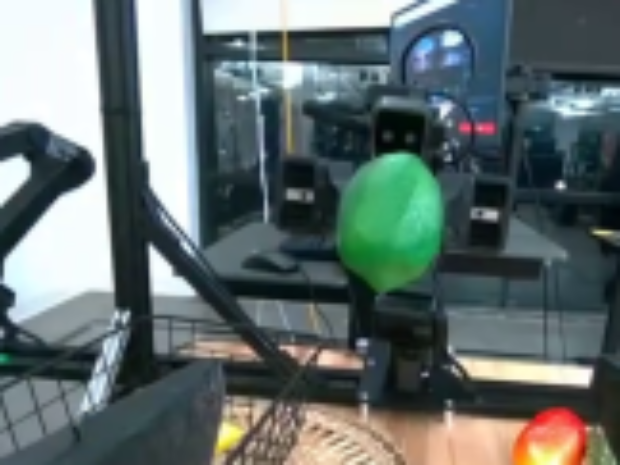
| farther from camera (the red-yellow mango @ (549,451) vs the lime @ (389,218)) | The red-yellow mango. |
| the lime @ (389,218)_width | 6.4 centimetres. |
